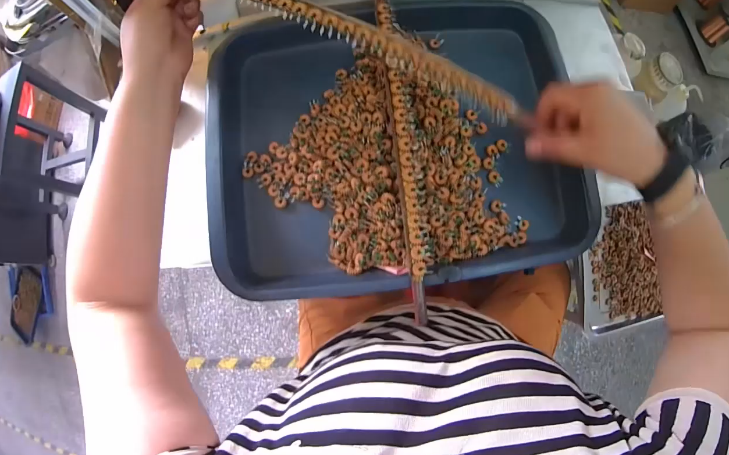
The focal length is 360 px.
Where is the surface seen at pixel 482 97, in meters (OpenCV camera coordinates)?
(0.091, -0.099, 0.250)

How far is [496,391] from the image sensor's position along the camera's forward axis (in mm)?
208

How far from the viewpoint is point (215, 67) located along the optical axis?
0.331 m

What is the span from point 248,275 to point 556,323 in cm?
52.6

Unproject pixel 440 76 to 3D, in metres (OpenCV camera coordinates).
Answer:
(0.057, -0.112, 0.244)

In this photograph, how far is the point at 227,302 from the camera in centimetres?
120.0

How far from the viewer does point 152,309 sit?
245 millimetres

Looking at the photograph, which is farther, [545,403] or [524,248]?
[524,248]

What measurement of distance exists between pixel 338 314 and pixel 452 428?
1.133 feet

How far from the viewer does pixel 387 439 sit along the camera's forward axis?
0.188 metres

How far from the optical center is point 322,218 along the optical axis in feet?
1.166

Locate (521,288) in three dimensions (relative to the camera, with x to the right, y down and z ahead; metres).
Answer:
(0.291, 0.117, 0.610)

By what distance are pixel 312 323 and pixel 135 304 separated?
1.117 feet

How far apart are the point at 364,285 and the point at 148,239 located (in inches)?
7.56

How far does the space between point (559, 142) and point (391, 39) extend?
0.498ft

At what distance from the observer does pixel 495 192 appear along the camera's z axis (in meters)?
0.346

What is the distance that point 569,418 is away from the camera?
186 millimetres

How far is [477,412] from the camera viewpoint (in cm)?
19.8

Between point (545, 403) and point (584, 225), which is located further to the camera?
point (584, 225)

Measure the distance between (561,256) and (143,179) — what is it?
374mm
